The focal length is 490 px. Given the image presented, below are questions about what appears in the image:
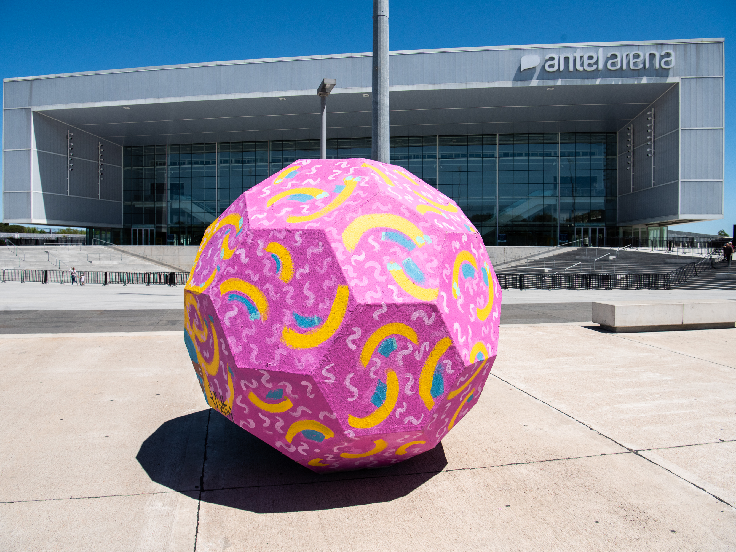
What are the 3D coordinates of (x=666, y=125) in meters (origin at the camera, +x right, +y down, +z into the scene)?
(22.92, -11.57, 36.63)

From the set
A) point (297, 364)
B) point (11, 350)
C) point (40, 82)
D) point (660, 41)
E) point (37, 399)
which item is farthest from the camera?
point (40, 82)

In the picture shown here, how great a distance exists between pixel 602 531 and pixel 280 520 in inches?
84.2

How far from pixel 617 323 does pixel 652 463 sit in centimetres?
705

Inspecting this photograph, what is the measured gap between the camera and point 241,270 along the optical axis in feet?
11.3

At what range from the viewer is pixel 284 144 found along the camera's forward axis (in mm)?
48258

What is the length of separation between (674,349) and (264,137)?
44.2 metres

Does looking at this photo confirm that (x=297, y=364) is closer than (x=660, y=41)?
Yes

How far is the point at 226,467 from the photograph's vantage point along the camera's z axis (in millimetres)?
4162

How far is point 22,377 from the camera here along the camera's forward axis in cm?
683

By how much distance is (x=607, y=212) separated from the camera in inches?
1777

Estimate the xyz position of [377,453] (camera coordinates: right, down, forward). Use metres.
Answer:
(0.07, 1.31, 3.57)

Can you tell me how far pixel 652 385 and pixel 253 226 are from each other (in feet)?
19.3

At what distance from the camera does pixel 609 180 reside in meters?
45.0

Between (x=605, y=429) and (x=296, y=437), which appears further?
(x=605, y=429)

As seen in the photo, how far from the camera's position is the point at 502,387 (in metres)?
6.45

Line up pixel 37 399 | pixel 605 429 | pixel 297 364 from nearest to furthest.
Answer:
pixel 297 364 < pixel 605 429 < pixel 37 399

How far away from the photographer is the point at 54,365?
752 cm

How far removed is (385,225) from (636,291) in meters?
24.4

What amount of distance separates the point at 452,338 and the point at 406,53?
3786 cm

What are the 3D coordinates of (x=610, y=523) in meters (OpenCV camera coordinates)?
(1.65, 1.68, 3.25)

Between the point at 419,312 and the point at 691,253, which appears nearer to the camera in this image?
the point at 419,312

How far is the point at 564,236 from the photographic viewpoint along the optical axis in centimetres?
4483
